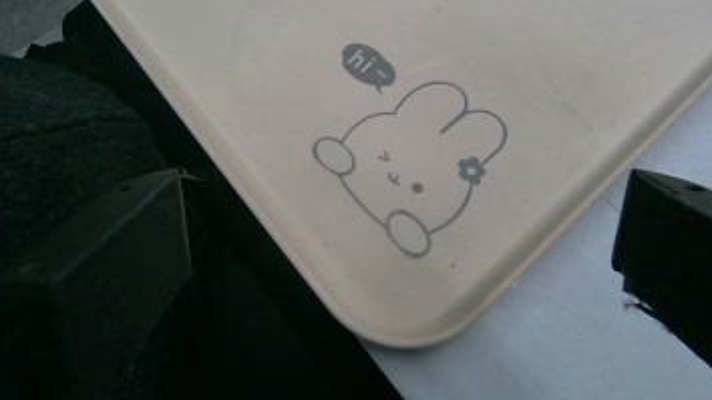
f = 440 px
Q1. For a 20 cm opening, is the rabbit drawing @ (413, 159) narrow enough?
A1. yes

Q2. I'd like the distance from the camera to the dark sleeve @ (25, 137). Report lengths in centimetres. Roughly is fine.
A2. Around 19 cm.

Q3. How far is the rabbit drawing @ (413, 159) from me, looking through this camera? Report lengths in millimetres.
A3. That's 187 mm.

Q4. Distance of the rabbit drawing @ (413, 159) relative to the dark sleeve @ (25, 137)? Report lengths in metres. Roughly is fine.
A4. Estimated: 0.17 m.

